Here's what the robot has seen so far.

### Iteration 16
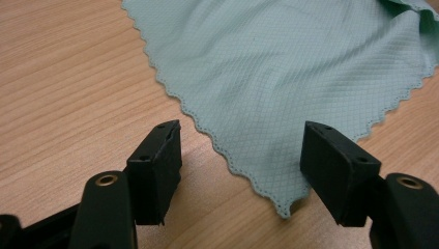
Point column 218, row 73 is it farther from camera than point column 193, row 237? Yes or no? yes

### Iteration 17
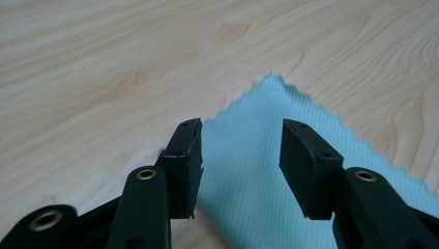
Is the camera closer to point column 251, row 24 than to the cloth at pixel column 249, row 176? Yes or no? no
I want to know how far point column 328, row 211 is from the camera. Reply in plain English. 78mm or so.
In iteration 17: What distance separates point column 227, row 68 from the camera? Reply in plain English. Maybe 201mm.
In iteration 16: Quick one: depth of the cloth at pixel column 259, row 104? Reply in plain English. The depth is 123mm.
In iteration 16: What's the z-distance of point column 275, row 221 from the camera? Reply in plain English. It's 93mm away.
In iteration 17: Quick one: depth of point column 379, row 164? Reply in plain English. Approximately 161mm.
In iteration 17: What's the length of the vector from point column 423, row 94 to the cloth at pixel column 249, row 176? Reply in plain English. ~182mm
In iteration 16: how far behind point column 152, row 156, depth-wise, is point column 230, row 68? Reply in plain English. Around 70mm, I think.
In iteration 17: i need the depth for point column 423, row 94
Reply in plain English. The camera is 200mm from point column 423, row 94.
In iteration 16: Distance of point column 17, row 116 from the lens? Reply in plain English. Somewhere near 120mm.
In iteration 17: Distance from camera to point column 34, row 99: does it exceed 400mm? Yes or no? no
